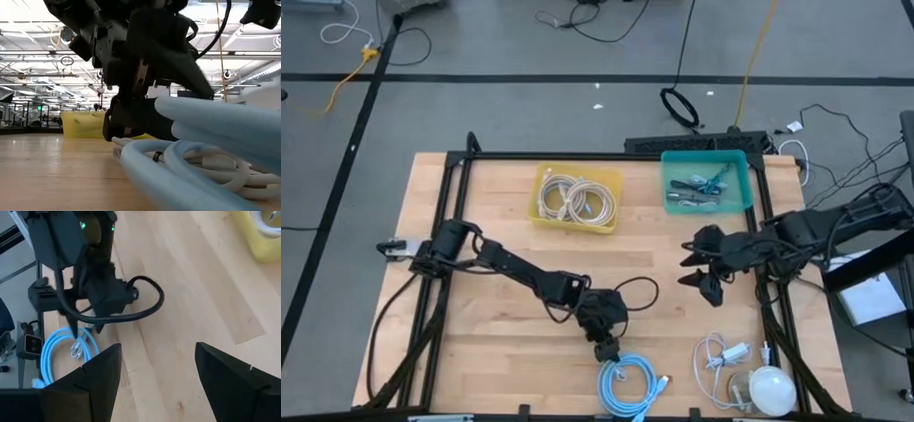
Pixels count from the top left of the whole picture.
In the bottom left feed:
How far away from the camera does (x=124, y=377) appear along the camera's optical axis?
1.160 feet

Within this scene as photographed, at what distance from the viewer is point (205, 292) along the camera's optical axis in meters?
0.357

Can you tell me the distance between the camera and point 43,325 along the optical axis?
1.551ft

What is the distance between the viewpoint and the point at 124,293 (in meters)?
0.277

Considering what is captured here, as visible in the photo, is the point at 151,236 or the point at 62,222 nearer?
the point at 62,222

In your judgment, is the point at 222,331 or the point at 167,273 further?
the point at 167,273

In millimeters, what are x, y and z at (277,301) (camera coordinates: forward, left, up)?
(307, -223, 24)

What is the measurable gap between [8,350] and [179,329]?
1.178 meters

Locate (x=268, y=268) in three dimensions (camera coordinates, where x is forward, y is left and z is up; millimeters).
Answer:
(331, -224, 85)

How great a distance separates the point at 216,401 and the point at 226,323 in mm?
267

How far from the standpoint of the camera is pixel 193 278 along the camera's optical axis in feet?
1.233

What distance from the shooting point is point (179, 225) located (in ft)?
1.430

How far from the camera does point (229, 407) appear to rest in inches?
2.87

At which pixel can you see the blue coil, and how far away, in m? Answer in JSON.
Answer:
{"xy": [65, 351], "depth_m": 0.421}

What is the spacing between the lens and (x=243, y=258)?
0.354m

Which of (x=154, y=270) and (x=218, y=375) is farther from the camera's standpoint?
(x=154, y=270)

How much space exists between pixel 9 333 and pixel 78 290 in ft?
3.431

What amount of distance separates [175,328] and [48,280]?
377 mm
